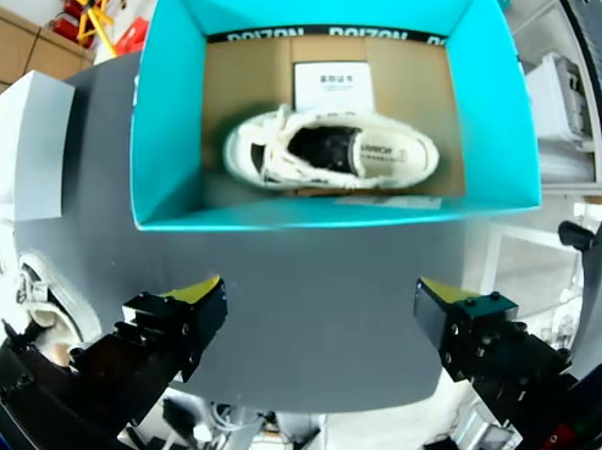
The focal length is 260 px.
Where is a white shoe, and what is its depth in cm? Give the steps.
Pixel: (280, 150)
Endpoints: (330, 112), (330, 187)
Size in pixels = 187 − 112 = 75 px
Physical size ≈ 7.8 cm
Distance = focal length × physical size ÷ size in pixels = 260 × 7.8 ÷ 75 = 27.0 cm
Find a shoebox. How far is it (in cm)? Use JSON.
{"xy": [226, 46], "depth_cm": 33.5}
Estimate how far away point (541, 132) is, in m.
0.35
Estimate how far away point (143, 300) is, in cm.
7.4
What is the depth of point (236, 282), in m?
0.35
